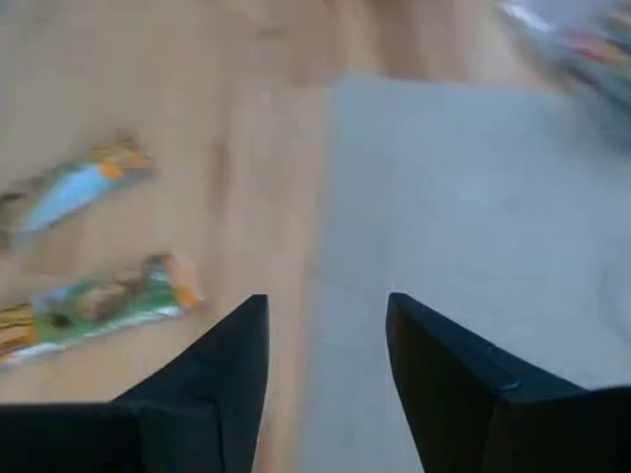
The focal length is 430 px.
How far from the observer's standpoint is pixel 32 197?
260 mm

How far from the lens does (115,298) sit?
234 millimetres

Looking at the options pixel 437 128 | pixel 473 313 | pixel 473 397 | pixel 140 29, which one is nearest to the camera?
pixel 473 397

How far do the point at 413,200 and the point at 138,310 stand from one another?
0.626 feet

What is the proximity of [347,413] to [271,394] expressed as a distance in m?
0.042

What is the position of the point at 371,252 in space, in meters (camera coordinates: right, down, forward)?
(0.035, 0.011, 0.276)

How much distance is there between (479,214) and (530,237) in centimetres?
3.5

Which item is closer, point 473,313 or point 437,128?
point 473,313

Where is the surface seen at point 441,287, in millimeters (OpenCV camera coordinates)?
(77, 31, 269)

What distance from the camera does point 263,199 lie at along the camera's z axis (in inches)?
11.40

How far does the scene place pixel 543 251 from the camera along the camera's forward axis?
0.287 m

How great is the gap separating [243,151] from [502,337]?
208 millimetres

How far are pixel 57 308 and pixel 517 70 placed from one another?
0.390 meters

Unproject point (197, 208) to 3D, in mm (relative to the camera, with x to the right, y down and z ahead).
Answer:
(-79, -19, 282)

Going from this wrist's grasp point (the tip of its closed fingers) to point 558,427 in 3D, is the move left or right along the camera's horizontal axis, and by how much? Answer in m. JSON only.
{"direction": "right", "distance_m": 0.023}

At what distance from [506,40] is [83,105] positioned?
364mm

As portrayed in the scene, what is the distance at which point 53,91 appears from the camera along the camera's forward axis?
323 mm

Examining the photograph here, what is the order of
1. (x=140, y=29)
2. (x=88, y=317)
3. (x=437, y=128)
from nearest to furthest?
(x=88, y=317)
(x=437, y=128)
(x=140, y=29)

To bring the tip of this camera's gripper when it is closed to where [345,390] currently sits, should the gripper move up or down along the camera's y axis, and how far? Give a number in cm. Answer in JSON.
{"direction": "down", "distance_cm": 6.5}

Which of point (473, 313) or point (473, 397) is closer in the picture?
point (473, 397)

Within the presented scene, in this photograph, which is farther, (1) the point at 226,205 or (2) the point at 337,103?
(2) the point at 337,103

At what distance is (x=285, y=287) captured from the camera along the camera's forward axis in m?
0.261

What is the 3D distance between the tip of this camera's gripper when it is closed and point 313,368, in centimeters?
14.0

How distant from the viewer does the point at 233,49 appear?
1.184 feet

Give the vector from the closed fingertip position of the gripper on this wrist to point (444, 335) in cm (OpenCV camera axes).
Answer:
(2.0, -0.1, -2.9)

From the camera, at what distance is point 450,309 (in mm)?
262

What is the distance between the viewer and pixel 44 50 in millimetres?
344
